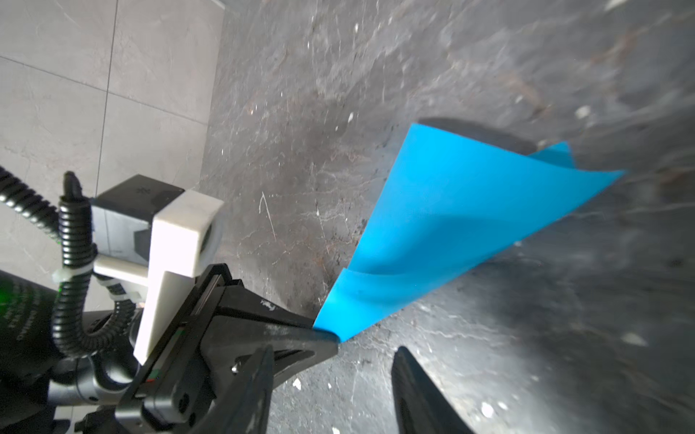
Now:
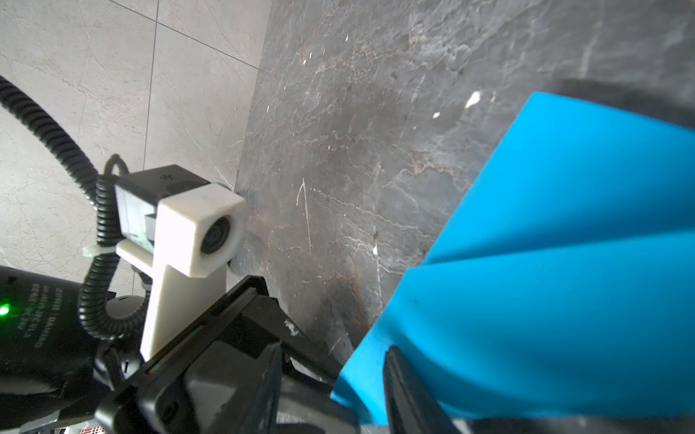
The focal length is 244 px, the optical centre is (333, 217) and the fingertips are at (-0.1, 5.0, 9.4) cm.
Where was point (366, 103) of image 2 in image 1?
[300, 130]
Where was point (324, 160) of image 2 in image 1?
[277, 173]
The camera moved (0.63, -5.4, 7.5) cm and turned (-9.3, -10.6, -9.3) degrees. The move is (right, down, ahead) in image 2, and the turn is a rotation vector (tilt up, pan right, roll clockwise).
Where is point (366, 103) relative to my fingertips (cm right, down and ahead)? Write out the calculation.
Same point in image 1: (300, 130)
Lens distortion: small
Corrected for the turn = (300, 130) rotated by (9.3, 10.6, 9.3) degrees = (363, 82)
Parallax in y = 82 − 103 = -21 px
Pixels from centre = 82 − 217 = -135 px
Depth = (focal length × move down − pixels from centre × move ahead) / parallax = (244 × (-5.4) − (-135) × 7.5) / (-21) = (-1317.6 − (-1012.5)) / (-21) = -305.1 / (-21) = 14.5 cm
Right of the camera ≈ 2.0 cm
Down from the camera ≈ -6.4 cm
Offset = (right, down, depth) − fingertips = (2.0, -6.4, 14.5) − (-0.1, 5.0, 9.4) = (2.1, -11.4, 5.1) cm
Is that point where the fingertips would close? no
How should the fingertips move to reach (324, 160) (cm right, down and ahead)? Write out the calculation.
Same point in image 1: (277, 173)
Lens distortion: small
Corrected for the turn = (277, 173) rotated by (9.3, 10.6, 9.3) degrees = (333, 127)
Parallax in y = 127 − 160 = -33 px
Pixels from centre = 127 − 217 = -90 px
Depth = (focal length × move down − pixels from centre × move ahead) / parallax = (244 × (-5.4) − (-90) × 7.5) / (-33) = (-1317.6 − (-675)) / (-33) = -642.6 / (-33) = 19.5 cm
Right of the camera ≈ -0.7 cm
Down from the camera ≈ -4.3 cm
Offset = (right, down, depth) − fingertips = (-0.7, -4.3, 19.5) − (-0.1, 5.0, 9.4) = (-0.6, -9.3, 10.1) cm
Is that point where the fingertips would close? no
